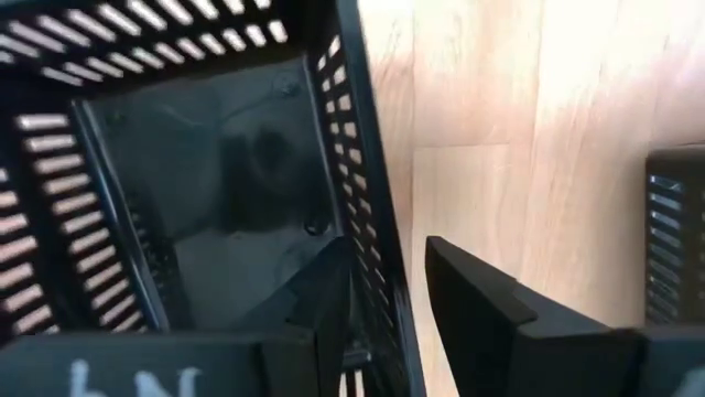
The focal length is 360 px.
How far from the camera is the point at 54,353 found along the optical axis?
0.109 ft

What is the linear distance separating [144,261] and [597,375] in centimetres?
15.3

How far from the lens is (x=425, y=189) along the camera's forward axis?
0.14 meters

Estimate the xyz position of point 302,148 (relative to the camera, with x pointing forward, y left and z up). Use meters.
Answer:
(0.138, 0.019, 0.019)

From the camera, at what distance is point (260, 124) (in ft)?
0.44

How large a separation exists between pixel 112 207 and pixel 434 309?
127 mm

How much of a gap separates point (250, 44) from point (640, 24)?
14.1 cm

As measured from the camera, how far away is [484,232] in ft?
0.47

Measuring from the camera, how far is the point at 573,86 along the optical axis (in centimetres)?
13.1

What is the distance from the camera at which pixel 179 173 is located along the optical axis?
0.14m

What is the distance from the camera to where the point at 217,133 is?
0.444 ft

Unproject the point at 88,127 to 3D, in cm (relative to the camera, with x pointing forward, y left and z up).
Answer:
(13.4, 10.0, 2.7)

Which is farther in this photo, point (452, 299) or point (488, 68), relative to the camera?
point (488, 68)

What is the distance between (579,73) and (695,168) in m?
0.05

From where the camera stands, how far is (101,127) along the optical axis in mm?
134

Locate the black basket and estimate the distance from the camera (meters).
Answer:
(198,165), 0.138 meters
